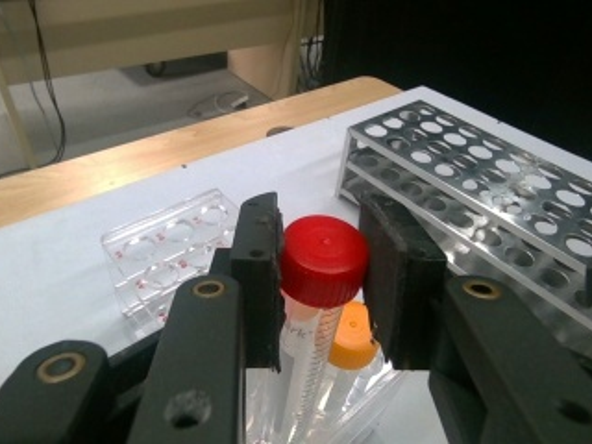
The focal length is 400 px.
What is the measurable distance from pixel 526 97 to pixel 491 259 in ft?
3.060

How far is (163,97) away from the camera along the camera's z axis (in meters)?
2.015

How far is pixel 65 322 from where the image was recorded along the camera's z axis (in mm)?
253

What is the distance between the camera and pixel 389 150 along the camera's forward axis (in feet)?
1.032

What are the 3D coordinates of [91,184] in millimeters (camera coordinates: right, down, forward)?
(-206, -38, 393)

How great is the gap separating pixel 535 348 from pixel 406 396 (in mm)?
206

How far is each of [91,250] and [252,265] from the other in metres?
0.270

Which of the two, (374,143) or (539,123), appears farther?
(539,123)

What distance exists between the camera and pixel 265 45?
5.827 ft

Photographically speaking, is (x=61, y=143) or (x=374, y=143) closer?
(x=374, y=143)

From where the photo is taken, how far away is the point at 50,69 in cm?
129.2

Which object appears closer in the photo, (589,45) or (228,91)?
(589,45)

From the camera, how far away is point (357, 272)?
0.304ft

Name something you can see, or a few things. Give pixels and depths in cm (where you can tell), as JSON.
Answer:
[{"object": "clear plastic rack", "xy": [161, 250]}, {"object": "centrifuge tube", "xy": [322, 261], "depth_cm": 9.1}]

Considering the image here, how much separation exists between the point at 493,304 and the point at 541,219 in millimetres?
232

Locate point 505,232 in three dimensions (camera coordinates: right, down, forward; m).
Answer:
(0.148, 0.007, 0.291)

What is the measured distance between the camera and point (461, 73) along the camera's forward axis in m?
1.144

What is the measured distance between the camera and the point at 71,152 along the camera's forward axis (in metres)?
1.563
